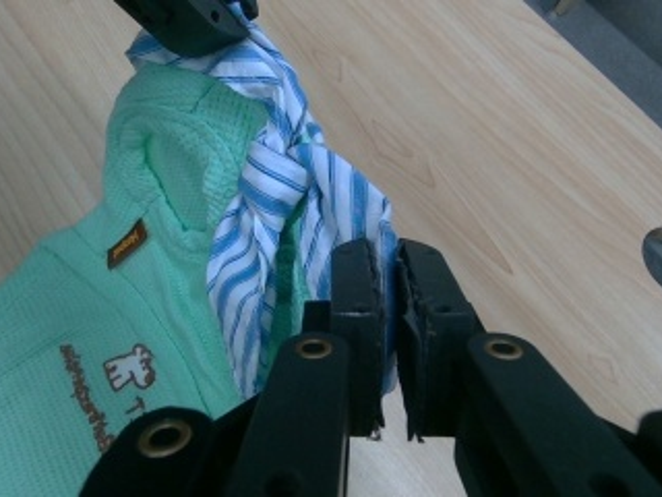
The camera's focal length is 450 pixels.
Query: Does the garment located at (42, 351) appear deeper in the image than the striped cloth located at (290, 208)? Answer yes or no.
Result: Yes
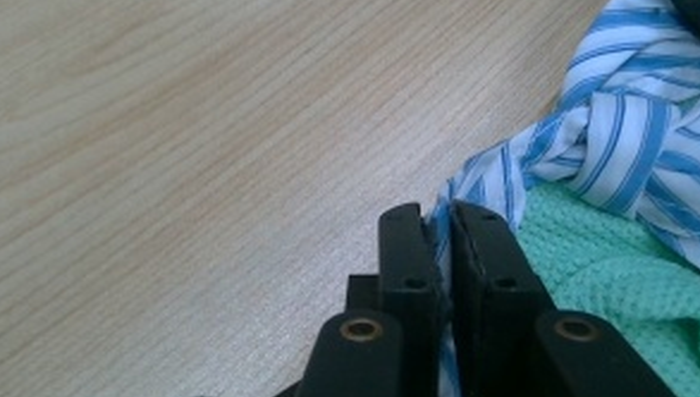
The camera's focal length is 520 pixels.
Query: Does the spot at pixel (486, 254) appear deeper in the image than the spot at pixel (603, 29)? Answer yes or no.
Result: No
